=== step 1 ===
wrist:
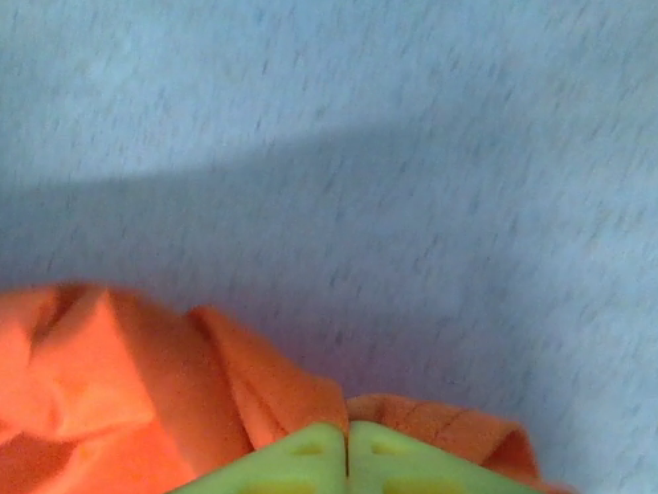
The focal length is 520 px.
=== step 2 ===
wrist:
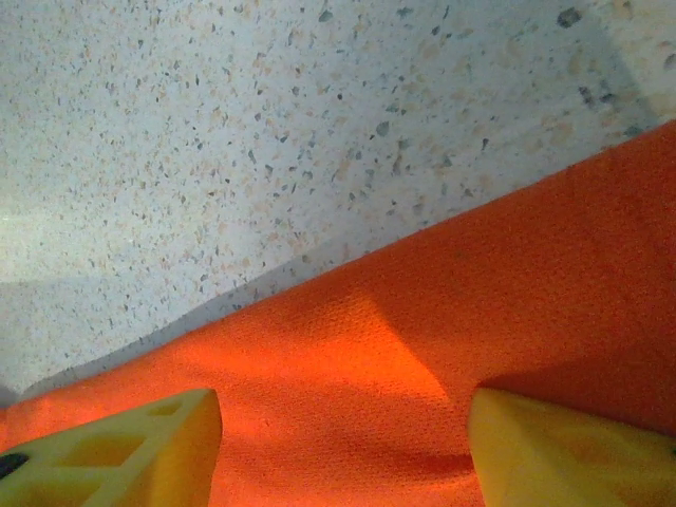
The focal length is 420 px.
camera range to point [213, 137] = 13.9 cm
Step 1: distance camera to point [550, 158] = 26.3 cm
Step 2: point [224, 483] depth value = 15.4 cm
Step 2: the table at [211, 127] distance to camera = 13.9 cm
